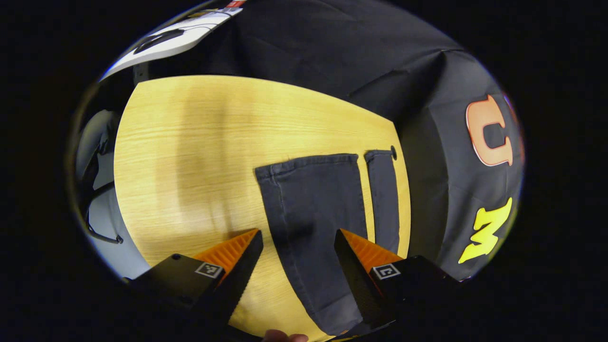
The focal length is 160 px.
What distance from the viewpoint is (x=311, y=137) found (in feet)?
0.69

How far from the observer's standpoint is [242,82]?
0.15m

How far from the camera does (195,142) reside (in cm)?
11.8

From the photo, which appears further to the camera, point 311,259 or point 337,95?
point 337,95

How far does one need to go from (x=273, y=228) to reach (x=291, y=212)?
0.097 ft

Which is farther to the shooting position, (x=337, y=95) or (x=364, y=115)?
(x=337, y=95)

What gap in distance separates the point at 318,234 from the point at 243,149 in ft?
0.49

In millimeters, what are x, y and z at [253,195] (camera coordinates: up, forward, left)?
(-25, 150, 52)

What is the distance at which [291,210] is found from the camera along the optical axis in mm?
169

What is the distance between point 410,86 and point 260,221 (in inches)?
28.42

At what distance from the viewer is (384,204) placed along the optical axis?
0.32 meters

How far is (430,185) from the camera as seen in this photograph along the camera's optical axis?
43.0 cm

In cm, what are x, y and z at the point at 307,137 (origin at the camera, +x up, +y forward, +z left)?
(5.7, 20.5, -0.5)

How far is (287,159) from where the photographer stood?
18.0 centimetres

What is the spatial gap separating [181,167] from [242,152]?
67 mm

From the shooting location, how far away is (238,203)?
13.8 cm

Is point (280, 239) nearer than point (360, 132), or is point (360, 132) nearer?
point (280, 239)
